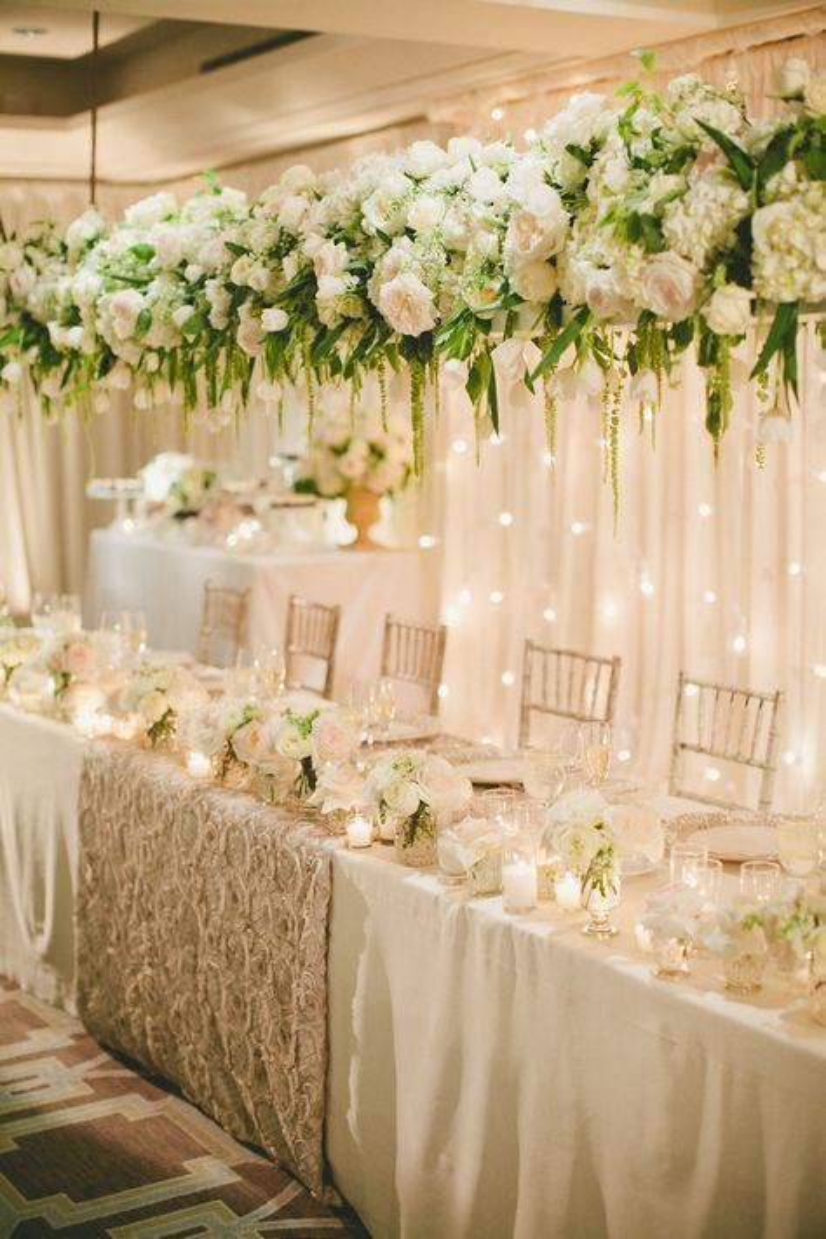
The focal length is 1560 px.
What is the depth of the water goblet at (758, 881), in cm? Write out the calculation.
Opposite edges: (739, 881), (781, 881)
Physical size ≈ 7.0 cm
Apparent size = 781 - 739 = 42 px
Depth = focal length × physical size / apparent size = 1560 × 7.0 / 42 = 260.0 cm
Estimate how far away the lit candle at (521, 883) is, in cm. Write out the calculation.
Opposite edges: (520, 860), (520, 913)
Physical size ≈ 9.9 cm
Apparent size = 913 - 860 = 53 px
Depth = focal length × physical size / apparent size = 1560 × 9.9 / 53 = 291.4 cm
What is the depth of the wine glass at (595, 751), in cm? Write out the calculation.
Opposite edges: (594, 723), (596, 787)
Physical size ≈ 13.8 cm
Apparent size = √((596 - 594)² + (787 - 723)²) = 64 px
Depth = focal length × physical size / apparent size = 1560 × 13.8 / 64 = 336.4 cm
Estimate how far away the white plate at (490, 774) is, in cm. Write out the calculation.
Opposite edges: (457, 767), (523, 767)
Physical size ≈ 16.0 cm
Apparent size = 523 - 457 = 66 px
Depth = focal length × physical size / apparent size = 1560 × 16.0 / 66 = 378.2 cm
